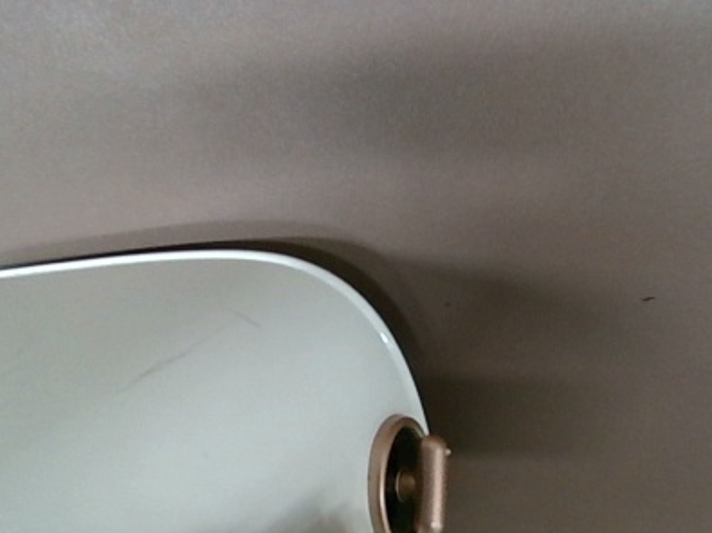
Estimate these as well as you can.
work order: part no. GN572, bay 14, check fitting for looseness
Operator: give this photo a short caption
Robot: pale rounded panel with bronze fitting
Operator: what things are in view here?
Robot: there's a pale panel with a white rim, a bronze-coloured fitting, and a plain brownish-grey surface with a small dark speck.
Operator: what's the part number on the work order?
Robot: the part number is GN572.
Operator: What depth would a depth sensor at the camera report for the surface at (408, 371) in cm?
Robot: The surface at (408, 371) lies at roughly 21.6 cm from the camera.
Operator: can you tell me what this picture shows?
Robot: a pale, glossy panel with a rounded corner and a bronze-coloured fitting on its edge sits against a plain brownish-grey surface.
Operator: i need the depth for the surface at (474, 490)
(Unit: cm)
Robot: The distance between the lens and the surface at (474, 490) is 24.1 cm.
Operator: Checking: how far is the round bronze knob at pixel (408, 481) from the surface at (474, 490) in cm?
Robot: A straight line from the round bronze knob at pixel (408, 481) to the surface at (474, 490) would be 5.6 cm long.
